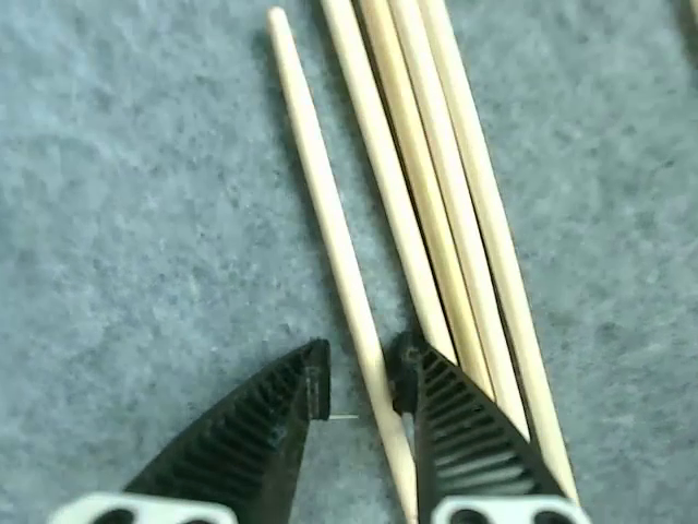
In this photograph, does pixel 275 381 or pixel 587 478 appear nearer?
pixel 275 381

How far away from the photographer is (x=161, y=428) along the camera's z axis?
0.119m

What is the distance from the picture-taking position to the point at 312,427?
0.121 meters

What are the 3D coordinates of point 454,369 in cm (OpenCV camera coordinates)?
(2.0, 2.3, 10.4)

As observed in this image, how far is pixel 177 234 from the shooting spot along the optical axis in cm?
11.2

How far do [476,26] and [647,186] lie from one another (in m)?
0.055

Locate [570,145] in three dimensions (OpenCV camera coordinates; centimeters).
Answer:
(4.8, -2.7, 11.4)

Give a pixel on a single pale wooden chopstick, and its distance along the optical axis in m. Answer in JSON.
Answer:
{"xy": [327, 218], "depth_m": 0.110}

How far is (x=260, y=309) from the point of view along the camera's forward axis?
116mm

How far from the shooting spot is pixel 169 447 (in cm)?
8.6

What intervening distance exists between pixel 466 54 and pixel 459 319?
60mm

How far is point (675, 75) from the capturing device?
0.114 meters

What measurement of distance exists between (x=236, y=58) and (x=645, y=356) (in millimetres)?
120

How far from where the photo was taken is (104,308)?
0.113 metres

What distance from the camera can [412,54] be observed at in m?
0.105

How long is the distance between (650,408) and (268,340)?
98mm
